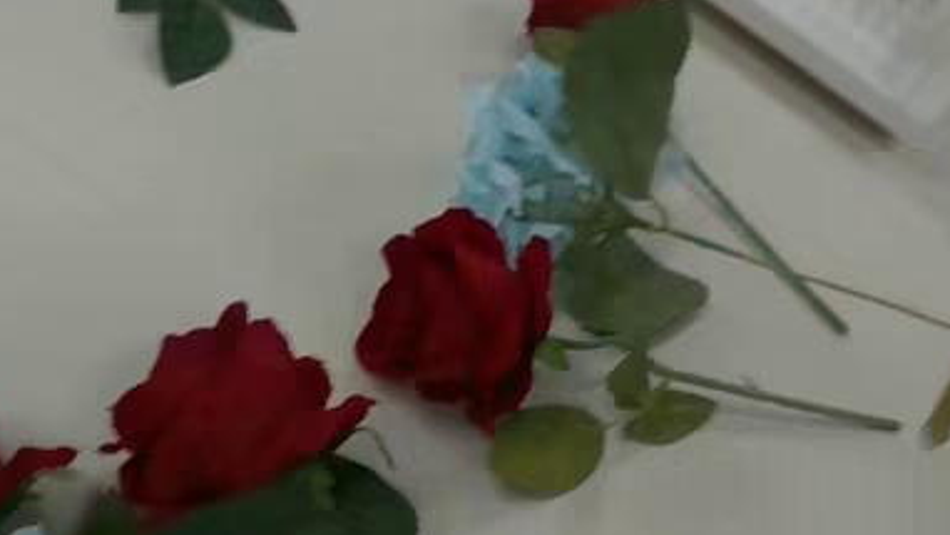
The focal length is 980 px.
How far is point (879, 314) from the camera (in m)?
0.626
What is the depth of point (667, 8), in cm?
47.3
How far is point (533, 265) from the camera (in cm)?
40.8
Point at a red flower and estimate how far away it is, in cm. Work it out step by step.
Location: (451, 309)
Opposite edges: (425, 399), (492, 230)
Apparent span = √((492 - 425)² + (399 - 230)²) = 182 px
Actual span ≈ 7.9 cm
Distance from the camera = focal length · actual span / apparent span = 980 · 7.9 / 182 = 42.5 cm
